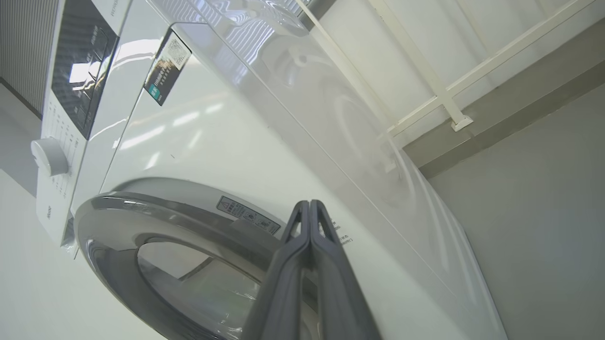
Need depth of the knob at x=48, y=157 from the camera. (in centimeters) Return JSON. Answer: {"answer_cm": 28.2}
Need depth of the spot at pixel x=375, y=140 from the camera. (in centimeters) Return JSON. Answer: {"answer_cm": 39.1}
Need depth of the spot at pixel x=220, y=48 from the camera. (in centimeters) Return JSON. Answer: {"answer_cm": 19.0}
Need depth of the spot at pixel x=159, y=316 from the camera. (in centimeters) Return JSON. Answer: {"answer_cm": 43.9}
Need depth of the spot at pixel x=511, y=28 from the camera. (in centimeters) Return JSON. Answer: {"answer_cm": 69.9}
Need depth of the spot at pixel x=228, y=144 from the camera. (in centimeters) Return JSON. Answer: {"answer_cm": 20.1}
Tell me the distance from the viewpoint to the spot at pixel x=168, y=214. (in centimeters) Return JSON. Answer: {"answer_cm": 19.1}
